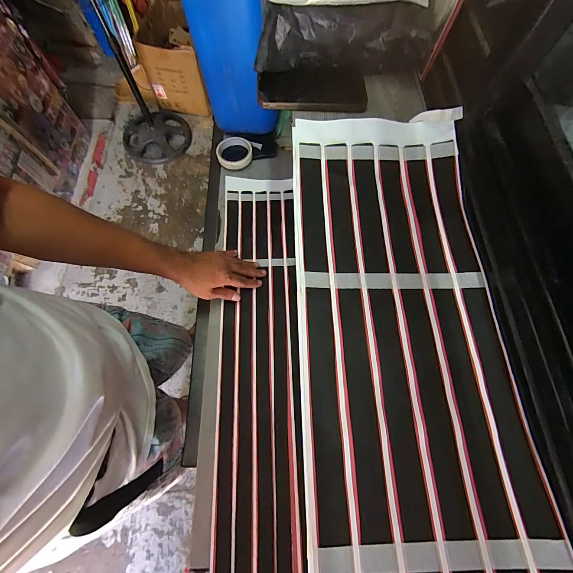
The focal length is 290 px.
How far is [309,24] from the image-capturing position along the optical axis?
40.9 cm

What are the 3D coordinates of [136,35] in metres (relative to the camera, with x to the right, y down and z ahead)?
(-0.988, -1.654, 1.928)

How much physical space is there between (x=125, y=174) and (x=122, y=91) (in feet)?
2.72

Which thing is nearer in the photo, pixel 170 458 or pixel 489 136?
pixel 489 136

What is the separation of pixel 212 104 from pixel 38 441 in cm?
79.7

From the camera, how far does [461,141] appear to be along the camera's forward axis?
0.41m

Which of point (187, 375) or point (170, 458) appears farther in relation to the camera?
point (187, 375)

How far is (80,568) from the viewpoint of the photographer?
106.6 centimetres

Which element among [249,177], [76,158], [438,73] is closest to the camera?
[438,73]

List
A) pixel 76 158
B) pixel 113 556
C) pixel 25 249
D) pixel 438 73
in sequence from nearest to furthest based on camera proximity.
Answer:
pixel 25 249, pixel 438 73, pixel 113 556, pixel 76 158

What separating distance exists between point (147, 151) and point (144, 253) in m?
1.64

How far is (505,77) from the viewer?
328 millimetres

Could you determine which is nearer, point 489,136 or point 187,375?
point 489,136

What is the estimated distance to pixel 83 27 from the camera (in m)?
1.88

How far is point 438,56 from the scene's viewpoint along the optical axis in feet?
1.43

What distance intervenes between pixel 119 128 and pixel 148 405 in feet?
7.06

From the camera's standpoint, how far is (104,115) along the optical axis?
187.4 centimetres

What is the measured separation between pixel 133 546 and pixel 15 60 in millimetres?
2065

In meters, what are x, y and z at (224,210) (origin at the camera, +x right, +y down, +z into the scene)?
(-0.155, -0.189, 0.727)

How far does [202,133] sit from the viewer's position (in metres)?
1.92

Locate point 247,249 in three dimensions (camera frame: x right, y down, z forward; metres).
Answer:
(-0.090, -0.085, 0.679)

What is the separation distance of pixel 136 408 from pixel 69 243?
0.26 metres

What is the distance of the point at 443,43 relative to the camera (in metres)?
0.42
